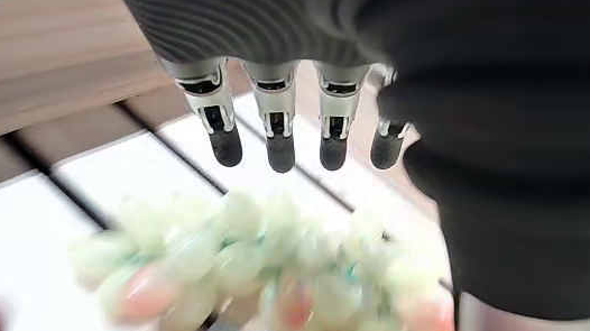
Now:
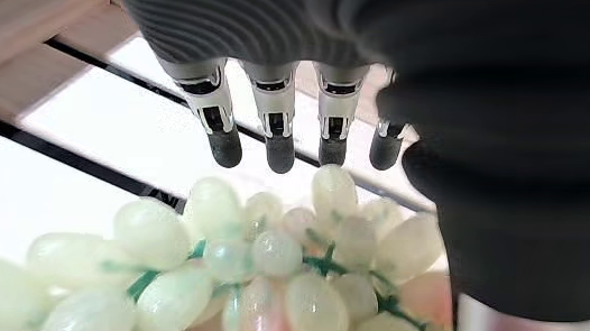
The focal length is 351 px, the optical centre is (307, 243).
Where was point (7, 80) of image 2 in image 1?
[151, 102]
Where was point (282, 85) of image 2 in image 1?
on the gripper
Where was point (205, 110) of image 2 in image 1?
on the gripper
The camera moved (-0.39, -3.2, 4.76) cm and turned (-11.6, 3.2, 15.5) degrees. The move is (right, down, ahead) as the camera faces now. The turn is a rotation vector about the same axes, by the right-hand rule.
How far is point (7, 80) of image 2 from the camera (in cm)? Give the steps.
Same point in image 1: (151, 102)
Lens distortion: small
Without the rotation = (151, 102) rotated by (11.6, -3.2, -15.5) degrees = (63, 64)
Parallax in x = 63 - 7 = 56 px
Pixels from centre = 63 - 307 = -244 px
Depth = (focal length * move right - pixels from centre * move ahead) / parallax = (351 * (-0.39) - (-244) * 4.76) / 56 = (-136.89 - (-1161.44)) / 56 = 1024.55 / 56 = 18.3 cm
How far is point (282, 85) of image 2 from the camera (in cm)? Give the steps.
Same point in image 1: it moves with the camera, so can't triangulate
Depth by eye: about 12.3 cm
